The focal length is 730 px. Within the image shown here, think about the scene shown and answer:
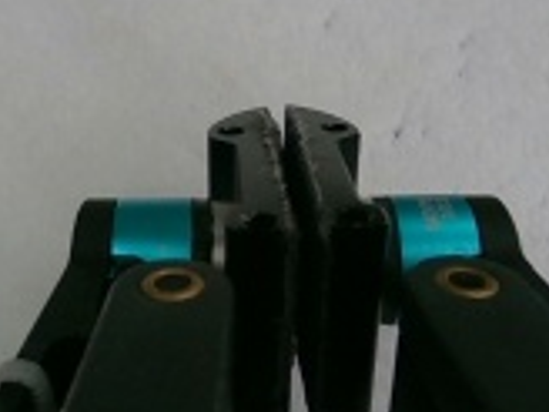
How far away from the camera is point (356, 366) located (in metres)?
0.088

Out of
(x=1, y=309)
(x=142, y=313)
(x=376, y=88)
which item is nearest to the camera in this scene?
(x=142, y=313)

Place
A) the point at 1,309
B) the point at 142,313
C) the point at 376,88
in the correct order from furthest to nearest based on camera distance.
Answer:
the point at 376,88
the point at 1,309
the point at 142,313

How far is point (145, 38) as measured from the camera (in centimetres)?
14.4

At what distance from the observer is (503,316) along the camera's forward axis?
2.83 inches

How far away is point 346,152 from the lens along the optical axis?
0.328 feet

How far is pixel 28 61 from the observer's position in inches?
5.47

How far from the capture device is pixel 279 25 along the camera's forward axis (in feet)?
0.491

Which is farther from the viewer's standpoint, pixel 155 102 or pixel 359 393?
pixel 155 102

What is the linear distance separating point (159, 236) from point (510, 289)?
40mm

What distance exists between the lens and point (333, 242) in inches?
3.23

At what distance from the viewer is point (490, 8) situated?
158mm

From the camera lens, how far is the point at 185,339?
0.218 ft

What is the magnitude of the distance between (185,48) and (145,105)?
15 millimetres

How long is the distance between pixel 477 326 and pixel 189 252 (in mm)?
34

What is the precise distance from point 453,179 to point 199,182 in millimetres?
48

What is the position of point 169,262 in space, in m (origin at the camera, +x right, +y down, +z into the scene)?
(-0.012, 0.006, 0.079)

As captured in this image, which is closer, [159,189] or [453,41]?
[159,189]

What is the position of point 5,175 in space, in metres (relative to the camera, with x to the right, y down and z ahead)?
(-0.049, -0.006, 0.129)

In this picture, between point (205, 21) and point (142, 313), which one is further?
point (205, 21)

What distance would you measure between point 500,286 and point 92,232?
4.7cm

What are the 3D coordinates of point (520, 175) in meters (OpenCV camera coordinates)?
(0.047, -0.006, 0.143)

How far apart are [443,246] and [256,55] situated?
71 mm
